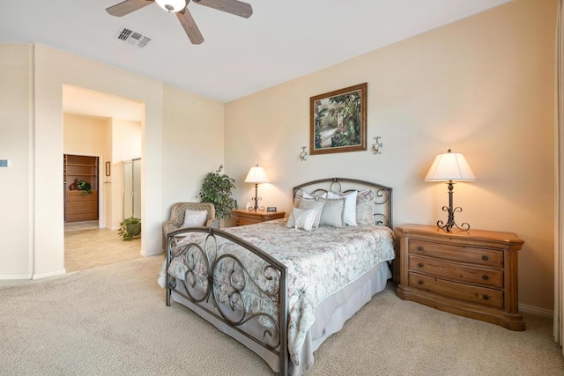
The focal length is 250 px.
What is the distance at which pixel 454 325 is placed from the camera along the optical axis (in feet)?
7.36

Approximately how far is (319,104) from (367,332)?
3.21 meters

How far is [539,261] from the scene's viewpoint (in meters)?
2.42

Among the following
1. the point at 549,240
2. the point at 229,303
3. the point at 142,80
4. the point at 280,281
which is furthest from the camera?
the point at 142,80

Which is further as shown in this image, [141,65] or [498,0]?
[141,65]

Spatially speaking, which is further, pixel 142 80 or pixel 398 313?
pixel 142 80

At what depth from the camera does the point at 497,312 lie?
87.9 inches

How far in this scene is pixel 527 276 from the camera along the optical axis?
2.47 metres

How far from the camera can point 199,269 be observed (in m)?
2.22

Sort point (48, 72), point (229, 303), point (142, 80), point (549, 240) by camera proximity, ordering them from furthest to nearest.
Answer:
point (142, 80) > point (48, 72) > point (549, 240) > point (229, 303)

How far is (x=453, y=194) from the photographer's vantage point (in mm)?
2857

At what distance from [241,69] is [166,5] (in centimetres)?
201

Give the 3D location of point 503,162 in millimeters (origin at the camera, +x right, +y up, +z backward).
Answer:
(2301, 265, -2586)

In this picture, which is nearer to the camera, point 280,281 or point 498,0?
point 280,281

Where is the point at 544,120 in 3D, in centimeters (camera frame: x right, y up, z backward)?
(252, 65, -239)

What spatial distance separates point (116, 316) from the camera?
2.39 metres

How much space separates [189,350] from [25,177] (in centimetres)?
343

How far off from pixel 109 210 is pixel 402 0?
8089 millimetres

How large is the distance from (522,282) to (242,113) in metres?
5.04

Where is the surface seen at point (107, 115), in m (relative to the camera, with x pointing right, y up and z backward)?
(-4.63, 1.92, -6.62)

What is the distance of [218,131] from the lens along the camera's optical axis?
5.69 metres

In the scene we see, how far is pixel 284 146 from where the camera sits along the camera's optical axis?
4.59 m

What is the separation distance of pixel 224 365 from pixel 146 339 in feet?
2.50
